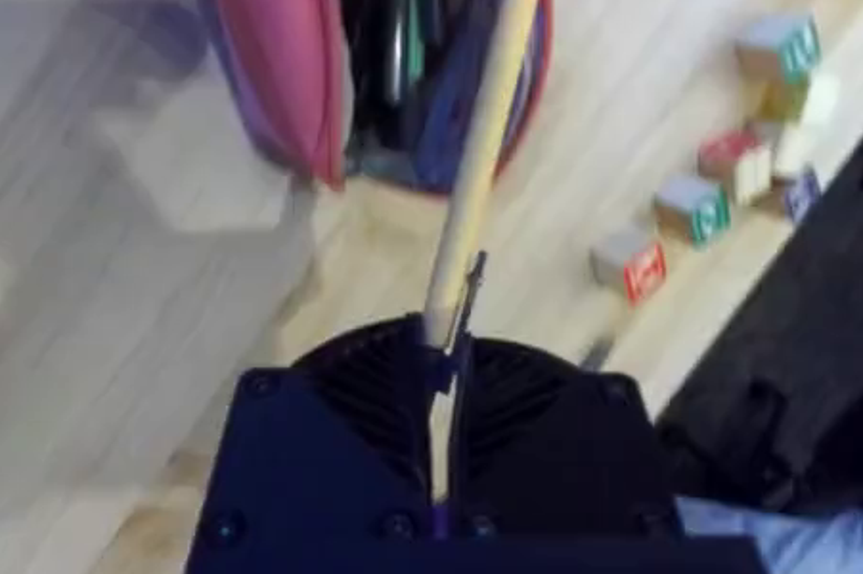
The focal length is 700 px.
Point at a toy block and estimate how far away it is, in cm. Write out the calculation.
Position in the image: (689, 198)
Endpoints: (661, 190), (726, 226)
Span in pixels = √((726 − 661)² + (226 − 190)²) = 74 px
Actual span ≈ 4.6 cm
Distance from the camera = focal length × actual span / span in pixels = 700 × 4.6 / 74 = 43.5 cm
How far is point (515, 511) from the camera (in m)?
0.120
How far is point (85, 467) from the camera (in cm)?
32.2
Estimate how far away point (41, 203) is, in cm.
27.1
